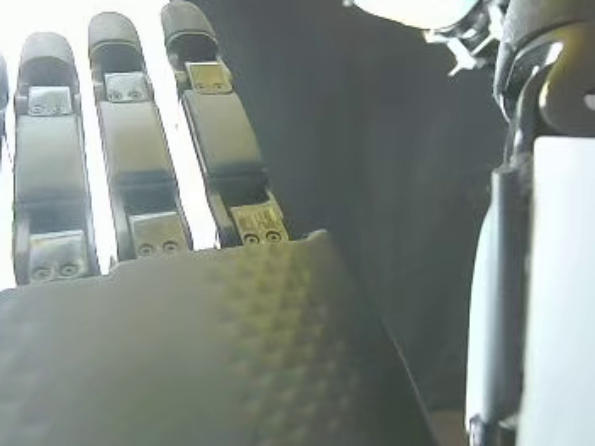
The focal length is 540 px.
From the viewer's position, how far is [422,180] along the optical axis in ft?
2.69

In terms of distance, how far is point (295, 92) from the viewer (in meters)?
0.78

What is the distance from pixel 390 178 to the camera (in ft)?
2.68

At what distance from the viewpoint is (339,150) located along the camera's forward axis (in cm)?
80.2

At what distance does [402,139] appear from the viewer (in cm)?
80.5

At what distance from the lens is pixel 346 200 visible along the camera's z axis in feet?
2.69
